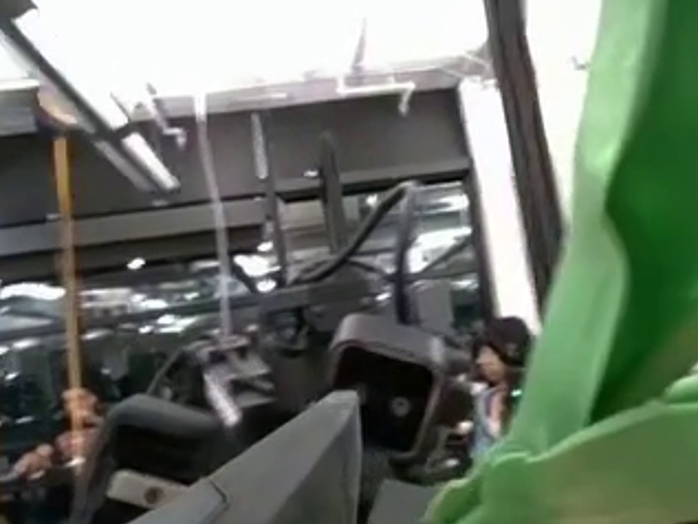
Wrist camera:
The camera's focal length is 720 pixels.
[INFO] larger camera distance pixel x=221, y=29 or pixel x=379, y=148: pixel x=379, y=148
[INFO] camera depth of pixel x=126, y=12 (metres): 3.80
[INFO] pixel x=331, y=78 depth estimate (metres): 4.97
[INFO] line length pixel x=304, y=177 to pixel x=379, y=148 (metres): 0.58
